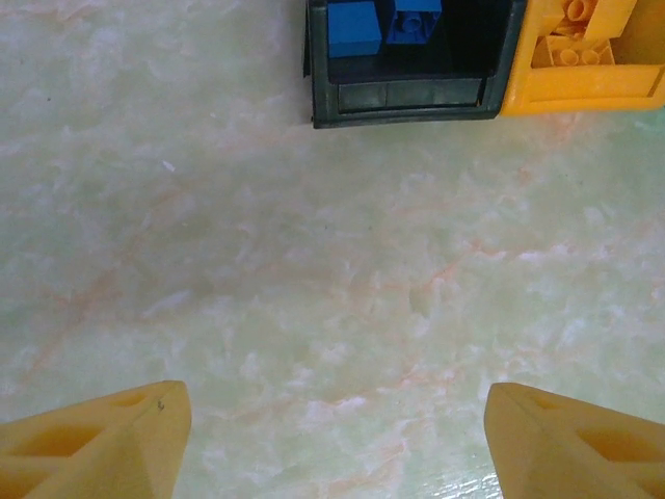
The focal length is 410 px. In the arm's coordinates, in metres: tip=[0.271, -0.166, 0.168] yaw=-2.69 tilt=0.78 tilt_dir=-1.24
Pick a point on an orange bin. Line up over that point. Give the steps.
Orange bin: at (589, 54)
Spot straight below the gripper: (308, 366)
Error right in the picture: about 0.191 m
Error up in the picture: about 0.214 m
Picture right, in the arm's axes = (cos(yaw), sin(yaw)) = (cos(-2.69), sin(-2.69)) = (-0.900, -0.436)
Picture up, in the arm's axes = (-sin(yaw), cos(yaw)) = (0.436, -0.900)
Move = error right * picture right + error up * picture up = 0.191 * (-0.900, -0.436) + 0.214 * (0.436, -0.900) = (-0.079, -0.276) m
Goal = tip + move = (0.271, -0.166) + (-0.079, -0.276) = (0.192, -0.442) m
Length of the move = sqrt((-0.079)^2 + (-0.276)^2) = 0.287 m
Lined up to begin with (within 0.02 m)? 0.287 >= 0.02, so no
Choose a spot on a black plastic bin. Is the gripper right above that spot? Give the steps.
Black plastic bin: at (453, 77)
Spot straight below the gripper: (308, 366)
Error right in the picture: about 0.079 m
Error up in the picture: about 0.168 m
Picture right, in the arm's axes = (cos(yaw), sin(yaw)) = (cos(-2.69), sin(-2.69)) = (-0.900, -0.436)
Picture up, in the arm's axes = (-sin(yaw), cos(yaw)) = (0.436, -0.900)
Move = error right * picture right + error up * picture up = 0.079 * (-0.900, -0.436) + 0.168 * (0.436, -0.900) = (0.002, -0.186) m
Goal = tip + move = (0.271, -0.166) + (0.002, -0.186) = (0.273, -0.352) m
Length of the move = sqrt(0.002^2 + (-0.186)^2) = 0.186 m
Lined up (within 0.02 m)? 0.186 >= 0.02, so no
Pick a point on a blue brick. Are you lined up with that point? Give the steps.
Blue brick: at (409, 21)
Spot straight below the gripper: (308, 366)
Error right in the picture: about 0.063 m
Error up in the picture: about 0.232 m
Picture right, in the arm's axes = (cos(yaw), sin(yaw)) = (cos(-2.69), sin(-2.69)) = (-0.900, -0.436)
Picture up, in the arm's axes = (-sin(yaw), cos(yaw)) = (0.436, -0.900)
Move = error right * picture right + error up * picture up = 0.063 * (-0.900, -0.436) + 0.232 * (0.436, -0.900) = (0.044, -0.236) m
Goal = tip + move = (0.271, -0.166) + (0.044, -0.236) = (0.315, -0.402) m
Length of the move = sqrt(0.044^2 + (-0.236)^2) = 0.240 m
Lined up (within 0.02 m)? 0.240 >= 0.02, so no
